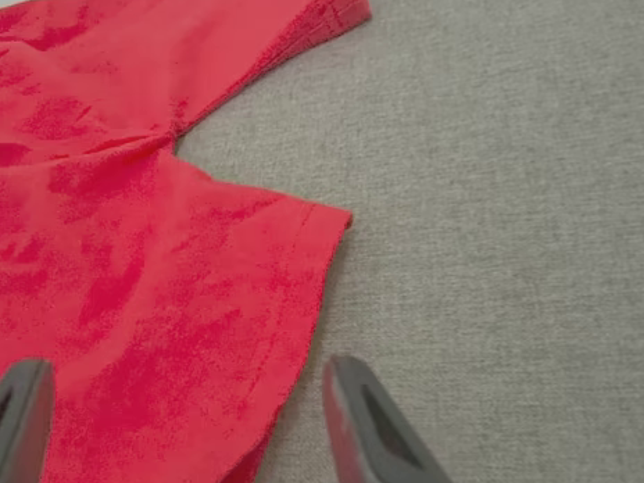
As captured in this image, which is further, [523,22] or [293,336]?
[523,22]

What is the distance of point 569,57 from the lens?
23.6 centimetres

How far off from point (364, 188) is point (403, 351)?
60 millimetres

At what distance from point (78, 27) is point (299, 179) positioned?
19.8cm

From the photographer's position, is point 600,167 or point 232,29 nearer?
point 600,167

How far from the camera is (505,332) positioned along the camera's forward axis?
177 mm

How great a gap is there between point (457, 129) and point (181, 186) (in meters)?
0.088

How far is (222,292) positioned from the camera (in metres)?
0.192

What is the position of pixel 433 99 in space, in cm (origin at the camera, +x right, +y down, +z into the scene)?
(3.6, -4.6, 23.9)

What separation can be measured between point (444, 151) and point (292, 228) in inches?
2.15

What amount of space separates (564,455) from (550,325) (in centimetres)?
3.3

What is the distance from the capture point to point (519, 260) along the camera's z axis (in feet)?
0.621

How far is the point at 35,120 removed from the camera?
271 mm

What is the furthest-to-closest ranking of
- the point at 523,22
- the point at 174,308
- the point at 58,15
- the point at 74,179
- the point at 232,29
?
the point at 58,15
the point at 232,29
the point at 523,22
the point at 74,179
the point at 174,308

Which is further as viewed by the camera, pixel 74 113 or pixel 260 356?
pixel 74 113

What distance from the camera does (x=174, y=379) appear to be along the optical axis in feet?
0.579

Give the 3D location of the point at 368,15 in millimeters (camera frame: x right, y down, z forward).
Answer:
(17, -87, 281)

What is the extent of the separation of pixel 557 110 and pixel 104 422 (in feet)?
0.526

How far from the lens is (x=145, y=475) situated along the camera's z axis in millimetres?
157

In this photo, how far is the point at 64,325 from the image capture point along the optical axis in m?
0.207

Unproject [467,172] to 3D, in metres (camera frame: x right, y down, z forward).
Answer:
(0.042, -0.019, 0.213)

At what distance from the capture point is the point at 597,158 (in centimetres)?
20.5

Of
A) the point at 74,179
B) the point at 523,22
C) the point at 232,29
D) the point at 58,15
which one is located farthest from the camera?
the point at 58,15
